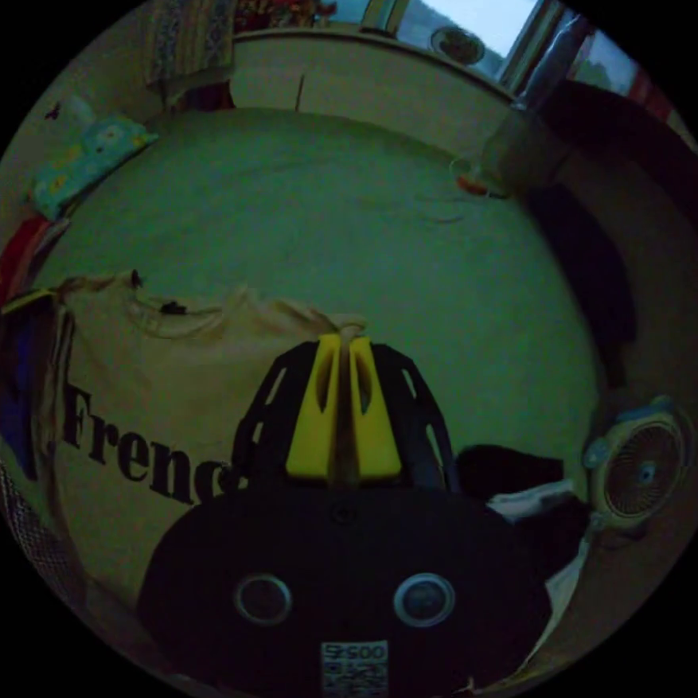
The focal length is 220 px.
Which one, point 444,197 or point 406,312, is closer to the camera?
point 406,312

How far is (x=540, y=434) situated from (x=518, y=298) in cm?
39.2

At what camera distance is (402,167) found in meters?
0.736

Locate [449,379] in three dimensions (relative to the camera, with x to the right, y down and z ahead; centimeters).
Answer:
(19.3, 5.8, 40.5)

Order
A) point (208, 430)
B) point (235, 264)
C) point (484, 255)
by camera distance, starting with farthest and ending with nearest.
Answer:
point (484, 255), point (235, 264), point (208, 430)

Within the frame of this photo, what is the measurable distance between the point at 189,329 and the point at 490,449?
0.582 meters

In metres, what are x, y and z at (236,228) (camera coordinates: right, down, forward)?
(-0.263, -0.283, 0.442)

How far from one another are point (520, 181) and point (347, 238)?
1603 mm

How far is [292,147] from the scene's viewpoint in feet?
2.159

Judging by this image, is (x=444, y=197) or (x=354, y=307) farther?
(x=444, y=197)

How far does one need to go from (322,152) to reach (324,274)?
0.660 metres

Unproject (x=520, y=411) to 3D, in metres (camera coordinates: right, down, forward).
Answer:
(0.388, 0.144, 0.411)

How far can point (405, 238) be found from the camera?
53.9 centimetres

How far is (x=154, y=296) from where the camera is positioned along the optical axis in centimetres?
33.5

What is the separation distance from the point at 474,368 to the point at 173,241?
0.737 meters

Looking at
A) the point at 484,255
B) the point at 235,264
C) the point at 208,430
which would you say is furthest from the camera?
the point at 484,255

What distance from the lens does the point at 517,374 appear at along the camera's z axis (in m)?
0.447

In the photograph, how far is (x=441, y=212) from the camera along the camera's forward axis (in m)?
0.644

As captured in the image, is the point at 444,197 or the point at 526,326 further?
the point at 444,197

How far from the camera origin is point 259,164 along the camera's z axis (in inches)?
22.44

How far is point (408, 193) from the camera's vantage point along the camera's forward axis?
649mm

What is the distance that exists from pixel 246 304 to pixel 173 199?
504 millimetres

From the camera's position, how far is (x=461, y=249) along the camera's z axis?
1.894 feet
